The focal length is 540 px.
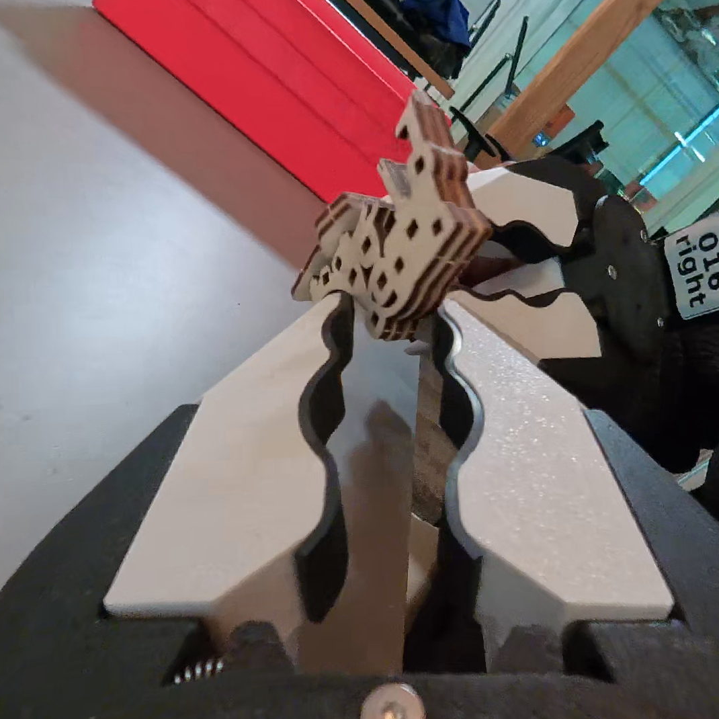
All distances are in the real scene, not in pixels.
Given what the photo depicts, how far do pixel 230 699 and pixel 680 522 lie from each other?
6.0 centimetres

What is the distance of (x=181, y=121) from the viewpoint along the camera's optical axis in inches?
14.62

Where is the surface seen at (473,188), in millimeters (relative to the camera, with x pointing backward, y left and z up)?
(-170, -38, 55)

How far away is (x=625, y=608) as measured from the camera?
62 mm

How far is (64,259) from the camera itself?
0.696 ft

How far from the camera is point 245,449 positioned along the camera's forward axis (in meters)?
0.087

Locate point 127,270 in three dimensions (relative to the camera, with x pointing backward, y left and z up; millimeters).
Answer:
(-231, 94, 37)

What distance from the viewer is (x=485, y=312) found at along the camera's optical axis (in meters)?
0.163

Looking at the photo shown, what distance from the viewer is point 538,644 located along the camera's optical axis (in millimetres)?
58

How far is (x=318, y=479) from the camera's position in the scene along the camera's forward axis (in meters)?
0.081

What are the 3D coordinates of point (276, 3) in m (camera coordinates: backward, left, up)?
(-0.369, 0.054, 0.242)

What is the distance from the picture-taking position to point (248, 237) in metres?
0.320

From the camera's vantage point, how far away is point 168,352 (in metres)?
0.213
